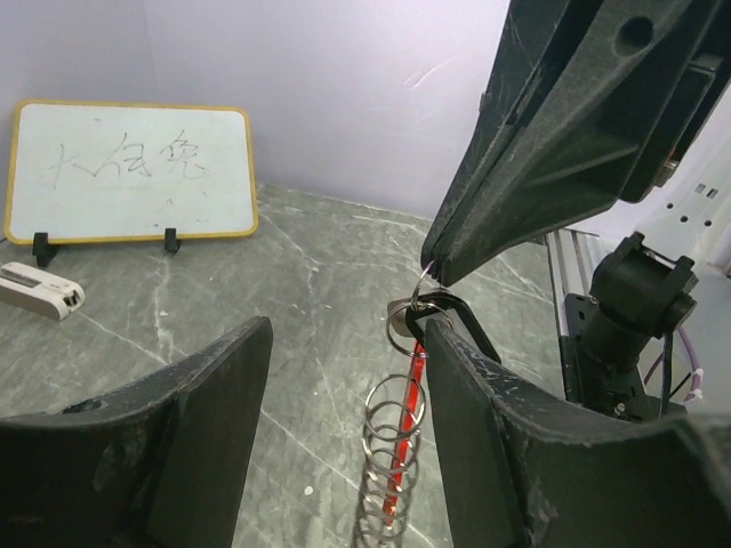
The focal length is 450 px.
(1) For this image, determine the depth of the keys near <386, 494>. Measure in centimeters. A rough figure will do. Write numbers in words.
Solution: Thirty-six centimetres.
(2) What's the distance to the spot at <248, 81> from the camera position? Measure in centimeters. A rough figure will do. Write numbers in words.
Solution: Seventy-four centimetres.
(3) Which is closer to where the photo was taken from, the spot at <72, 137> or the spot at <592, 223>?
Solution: The spot at <72, 137>.
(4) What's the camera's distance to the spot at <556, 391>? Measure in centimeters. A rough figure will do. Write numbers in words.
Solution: Forty-seven centimetres.
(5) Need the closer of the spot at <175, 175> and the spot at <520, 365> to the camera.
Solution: The spot at <520, 365>.
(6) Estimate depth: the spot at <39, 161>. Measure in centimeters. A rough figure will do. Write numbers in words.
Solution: Fifty-seven centimetres.
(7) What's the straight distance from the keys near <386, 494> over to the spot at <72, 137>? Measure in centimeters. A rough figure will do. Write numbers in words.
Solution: Fifty-nine centimetres.
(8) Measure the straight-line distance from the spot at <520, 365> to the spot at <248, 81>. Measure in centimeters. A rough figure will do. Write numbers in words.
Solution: Sixty-one centimetres.
